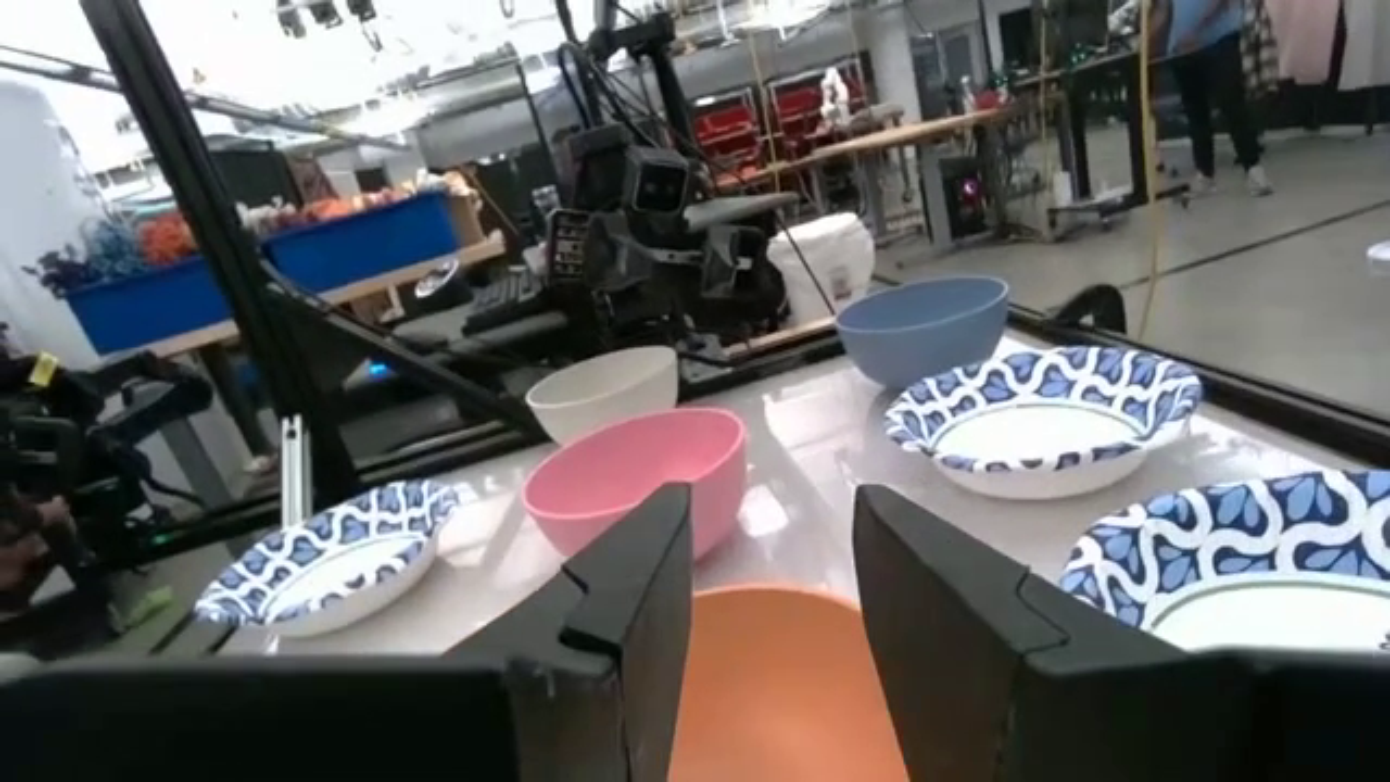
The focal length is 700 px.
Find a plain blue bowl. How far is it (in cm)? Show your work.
Position in the image: (948, 335)
Edges: (849, 355), (1006, 299)
Apparent span = √((1006 − 849)² + (355 − 299)²) = 167 px
True span ≈ 14.0 cm
Distance from the camera = focal length × true span ÷ apparent span = 700 × 14.0 ÷ 167 = 58.7 cm
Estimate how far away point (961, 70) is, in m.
4.568
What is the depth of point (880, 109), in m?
4.652
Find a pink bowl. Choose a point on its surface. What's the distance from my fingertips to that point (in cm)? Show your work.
Where the fingertips would meet: at (772, 514), depth ≈ 10.9 cm
Pink bowl: at (674, 446), depth ≈ 52.3 cm
Ahead = object depth − fingertip depth = 52.3 − 10.9 = 41.4 cm
Right of the fingertips ≈ -3.3 cm
Down from the fingertips ≈ 2.0 cm
Total distance = √(ahead² + right² + down²) = √(41.4² + (-3.3)² + 2.0²) = 41.6 cm
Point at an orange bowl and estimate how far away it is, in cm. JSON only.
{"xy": [785, 717], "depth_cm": 27.3}
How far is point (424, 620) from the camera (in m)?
0.486
